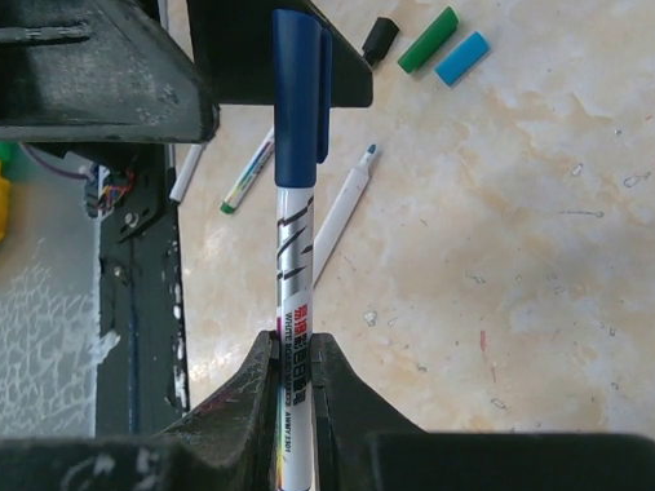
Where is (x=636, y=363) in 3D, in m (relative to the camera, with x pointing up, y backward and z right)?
(-0.048, -0.204, 0.125)

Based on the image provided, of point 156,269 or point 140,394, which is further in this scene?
point 156,269

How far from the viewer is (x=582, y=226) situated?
0.23 m

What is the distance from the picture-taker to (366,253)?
0.30 metres

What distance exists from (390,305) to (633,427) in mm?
127

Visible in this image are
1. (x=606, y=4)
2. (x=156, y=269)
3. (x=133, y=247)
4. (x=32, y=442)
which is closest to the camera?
(x=32, y=442)

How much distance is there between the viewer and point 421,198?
29.2cm

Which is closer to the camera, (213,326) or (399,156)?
(399,156)

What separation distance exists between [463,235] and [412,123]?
84mm

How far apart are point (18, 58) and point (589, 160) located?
23.0 cm

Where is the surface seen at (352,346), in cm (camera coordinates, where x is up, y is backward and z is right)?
(-5.9, -29.2, 1.4)

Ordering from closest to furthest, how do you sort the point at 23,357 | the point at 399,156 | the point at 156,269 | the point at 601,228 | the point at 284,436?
the point at 284,436 → the point at 601,228 → the point at 399,156 → the point at 156,269 → the point at 23,357

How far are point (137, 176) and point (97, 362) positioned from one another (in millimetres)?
181

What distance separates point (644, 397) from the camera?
19.9cm

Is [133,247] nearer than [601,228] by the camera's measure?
No

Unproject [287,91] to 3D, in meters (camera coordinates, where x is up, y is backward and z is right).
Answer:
(0.037, -0.124, -0.010)

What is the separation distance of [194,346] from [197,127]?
0.984 feet

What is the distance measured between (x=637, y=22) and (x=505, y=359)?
171 millimetres

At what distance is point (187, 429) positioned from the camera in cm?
7.7

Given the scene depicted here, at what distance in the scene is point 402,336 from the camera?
0.897 feet

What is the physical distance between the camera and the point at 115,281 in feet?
1.54

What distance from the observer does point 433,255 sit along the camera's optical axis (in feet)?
0.91

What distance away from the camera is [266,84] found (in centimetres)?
18.4
